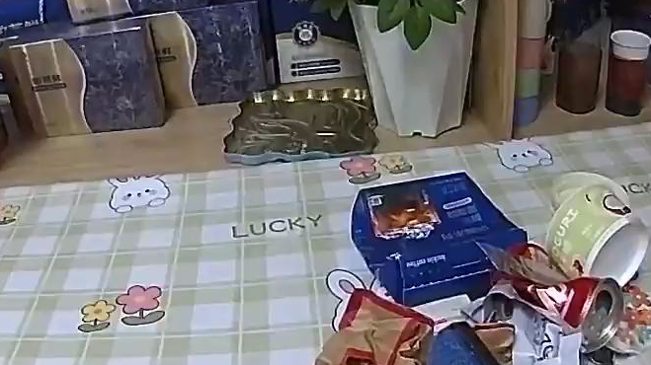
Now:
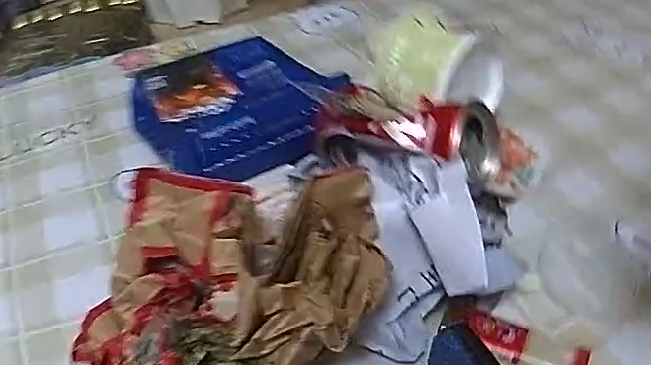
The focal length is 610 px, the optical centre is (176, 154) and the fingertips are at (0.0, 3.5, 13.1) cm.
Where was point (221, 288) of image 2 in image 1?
out of view
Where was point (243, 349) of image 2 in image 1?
out of view
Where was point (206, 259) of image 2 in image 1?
out of view
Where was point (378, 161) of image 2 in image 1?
[526, 316]
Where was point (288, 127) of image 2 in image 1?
[472, 267]
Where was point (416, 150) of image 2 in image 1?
[553, 316]
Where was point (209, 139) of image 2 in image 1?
[410, 267]
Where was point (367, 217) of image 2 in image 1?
[506, 360]
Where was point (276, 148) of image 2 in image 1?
[459, 281]
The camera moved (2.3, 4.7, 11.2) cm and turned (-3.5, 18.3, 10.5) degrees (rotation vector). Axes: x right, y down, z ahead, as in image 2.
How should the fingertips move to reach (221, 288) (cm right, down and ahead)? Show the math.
Same point in image 1: out of view, so can't triangulate
Depth ≈ 25.0 cm
Right of the camera = (x − centre x) × depth / focal length = (221 − 176) × 25.0 / 610 = 1.8 cm
Down from the camera = (y − centre y) × depth / focal length = (288 − 154) × 25.0 / 610 = 5.5 cm
From the fingertips = (right, down, depth) − fingertips = (1.8, 5.5, 25.0) − (0.0, 3.5, 13.1) = (1.8, 2.0, 11.9) cm
Would closing now pinch that exact spot? no
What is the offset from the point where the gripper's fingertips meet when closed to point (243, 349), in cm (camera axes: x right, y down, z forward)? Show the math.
Same point in image 1: out of view, so can't triangulate
Depth ≈ 23.2 cm
Right of the camera ≈ 2.7 cm
Down from the camera ≈ 7.7 cm
From the fingertips = (right, down, depth) − fingertips = (2.7, 7.7, 23.2) − (0.0, 3.5, 13.1) = (2.7, 4.2, 10.1) cm
Would closing now pinch that exact spot? no
